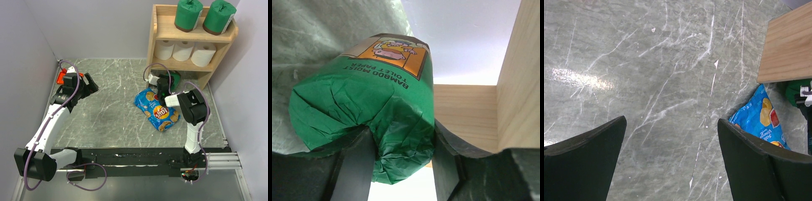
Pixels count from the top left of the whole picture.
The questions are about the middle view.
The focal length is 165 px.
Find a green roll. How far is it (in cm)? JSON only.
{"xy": [370, 96], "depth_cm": 10.0}
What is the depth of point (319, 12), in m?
0.164
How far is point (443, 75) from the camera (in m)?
0.554
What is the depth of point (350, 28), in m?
0.206
